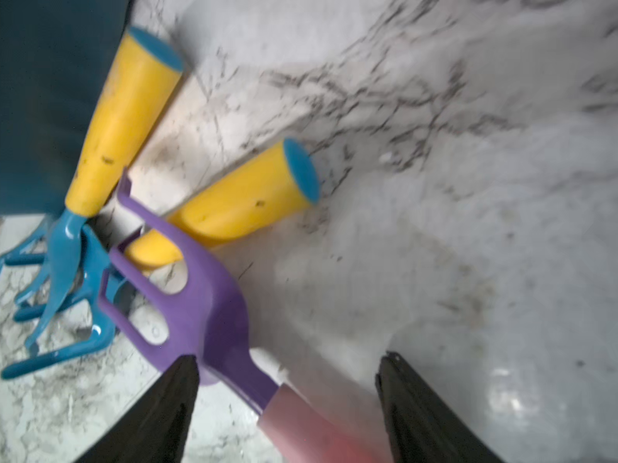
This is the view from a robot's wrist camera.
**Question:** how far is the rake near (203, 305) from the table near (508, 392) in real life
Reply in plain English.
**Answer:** The vector from the table near (508, 392) to the rake near (203, 305) has a length of 10.8 centimeters.

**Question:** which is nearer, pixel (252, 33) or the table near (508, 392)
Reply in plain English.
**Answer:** In the comparison between pixel (252, 33) and the table near (508, 392), the closer to the camera is the table near (508, 392).

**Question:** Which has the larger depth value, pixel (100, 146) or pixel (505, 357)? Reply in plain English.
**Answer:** Of pixel (100, 146) and pixel (505, 357), the one sitting further away is pixel (100, 146).

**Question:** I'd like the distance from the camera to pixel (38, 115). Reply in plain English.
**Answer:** Seen from the camera, pixel (38, 115) lies at a depth of 11.3 centimeters.

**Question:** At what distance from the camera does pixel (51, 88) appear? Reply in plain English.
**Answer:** Measured from the camera, pixel (51, 88) is 11.4 centimeters away.

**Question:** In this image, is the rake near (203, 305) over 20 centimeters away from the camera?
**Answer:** no

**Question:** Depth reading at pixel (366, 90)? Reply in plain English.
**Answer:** Looking through the camera, pixel (366, 90) is about 10.1 centimeters away.

